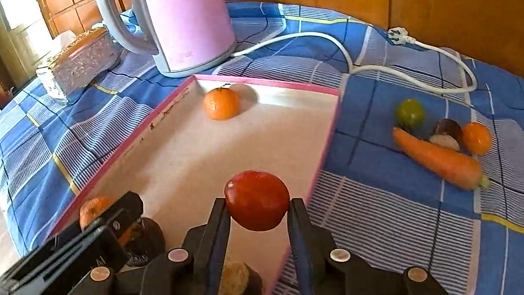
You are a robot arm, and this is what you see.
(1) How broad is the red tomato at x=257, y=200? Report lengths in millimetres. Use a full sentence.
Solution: The real-world width of the red tomato at x=257, y=200 is close to 29 millimetres.
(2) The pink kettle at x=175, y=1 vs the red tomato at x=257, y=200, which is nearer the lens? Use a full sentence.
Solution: When the pink kettle at x=175, y=1 and the red tomato at x=257, y=200 are compared by distance to the camera, the closer is the red tomato.
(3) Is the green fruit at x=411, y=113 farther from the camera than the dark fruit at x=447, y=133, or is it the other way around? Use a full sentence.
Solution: Ranking the green fruit at x=411, y=113 and the dark fruit at x=447, y=133 by depth, the farther comes out as the green fruit.
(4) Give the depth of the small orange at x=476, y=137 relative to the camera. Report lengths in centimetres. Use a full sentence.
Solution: The estimated depth of the small orange at x=476, y=137 from the camera is 19.9 centimetres.
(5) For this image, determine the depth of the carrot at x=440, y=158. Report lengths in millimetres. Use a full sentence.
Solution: The carrot at x=440, y=158 lies at roughly 194 millimetres from the camera.
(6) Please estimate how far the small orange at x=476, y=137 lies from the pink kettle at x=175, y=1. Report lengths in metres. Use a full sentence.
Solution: The distance separating the small orange at x=476, y=137 and the pink kettle at x=175, y=1 is roughly 0.407 metres.
